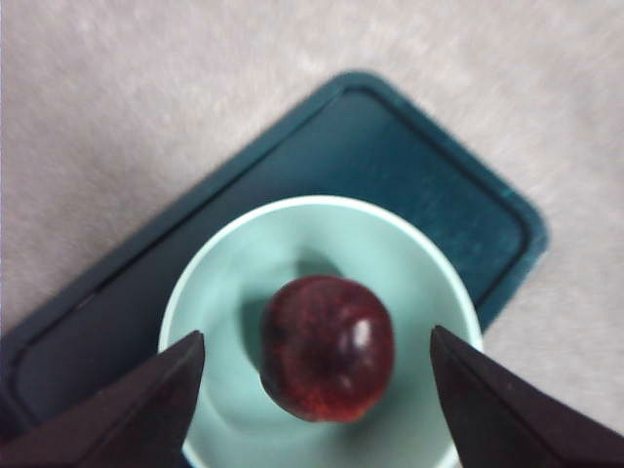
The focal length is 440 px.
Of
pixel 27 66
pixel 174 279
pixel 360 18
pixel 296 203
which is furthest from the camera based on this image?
pixel 360 18

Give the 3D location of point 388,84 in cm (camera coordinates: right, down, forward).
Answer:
(4.4, -9.5, 27.9)

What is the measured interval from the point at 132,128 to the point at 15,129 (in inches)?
2.45

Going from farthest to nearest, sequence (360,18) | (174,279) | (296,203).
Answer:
(360,18), (174,279), (296,203)

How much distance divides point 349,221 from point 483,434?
0.398 feet

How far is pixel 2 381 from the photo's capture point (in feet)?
0.640

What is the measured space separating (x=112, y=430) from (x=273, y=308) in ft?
0.387

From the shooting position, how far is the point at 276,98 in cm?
27.3

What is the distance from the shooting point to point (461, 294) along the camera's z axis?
0.183m

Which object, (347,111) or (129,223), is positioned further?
(347,111)

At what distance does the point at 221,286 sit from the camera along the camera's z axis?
0.203m

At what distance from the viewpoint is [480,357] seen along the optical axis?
10.2 cm

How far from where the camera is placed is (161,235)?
0.231m

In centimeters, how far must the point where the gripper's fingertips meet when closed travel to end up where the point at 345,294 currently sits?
6.3

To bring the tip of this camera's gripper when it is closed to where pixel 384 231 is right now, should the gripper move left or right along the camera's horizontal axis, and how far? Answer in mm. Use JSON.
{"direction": "right", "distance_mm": 28}

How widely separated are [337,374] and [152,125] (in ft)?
0.586

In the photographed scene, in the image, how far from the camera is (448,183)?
263 mm

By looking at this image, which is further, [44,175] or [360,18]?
[360,18]

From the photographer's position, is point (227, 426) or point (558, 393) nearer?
point (227, 426)

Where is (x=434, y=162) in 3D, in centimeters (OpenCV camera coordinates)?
(6.9, -4.4, 26.7)

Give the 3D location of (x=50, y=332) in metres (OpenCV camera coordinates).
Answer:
(-0.127, 0.046, 0.210)

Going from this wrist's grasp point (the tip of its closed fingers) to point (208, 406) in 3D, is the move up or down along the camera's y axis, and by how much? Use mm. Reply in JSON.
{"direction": "down", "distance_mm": 46}

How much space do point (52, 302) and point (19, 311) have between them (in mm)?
18

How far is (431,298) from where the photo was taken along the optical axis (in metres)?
0.195

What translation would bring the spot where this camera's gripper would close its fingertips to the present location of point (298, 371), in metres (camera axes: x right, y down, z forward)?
(-0.009, 0.025, 0.053)

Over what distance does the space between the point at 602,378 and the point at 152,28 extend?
331 mm

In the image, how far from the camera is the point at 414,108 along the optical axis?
0.274 meters
